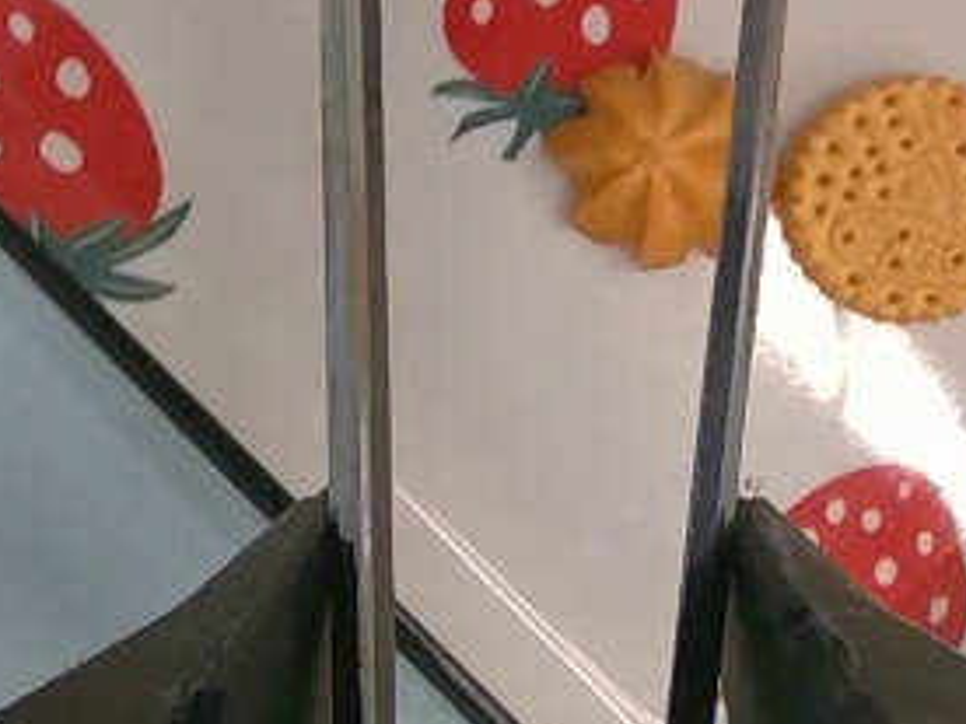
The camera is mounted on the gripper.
<question>Would a ruler show the flower-shaped orange cookie at pixel (642, 152) as wider than 3 inches? Answer in JSON.</question>
<answer>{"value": false}</answer>
<question>What's the z-distance of the round orange cookie at pixel (904, 187) from the camera in inches? Answer in JSON.</question>
<answer>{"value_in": 10}</answer>
